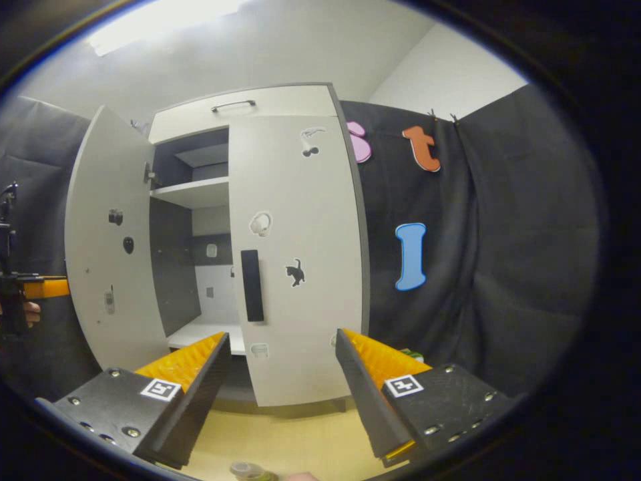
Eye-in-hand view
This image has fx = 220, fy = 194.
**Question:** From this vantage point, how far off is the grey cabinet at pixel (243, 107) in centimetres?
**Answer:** approx. 42.7cm

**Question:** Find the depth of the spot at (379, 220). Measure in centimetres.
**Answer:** approx. 83.4cm

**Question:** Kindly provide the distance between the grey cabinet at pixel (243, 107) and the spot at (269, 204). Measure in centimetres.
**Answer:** approx. 32.1cm

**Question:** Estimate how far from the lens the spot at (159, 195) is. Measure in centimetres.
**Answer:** approx. 43.4cm

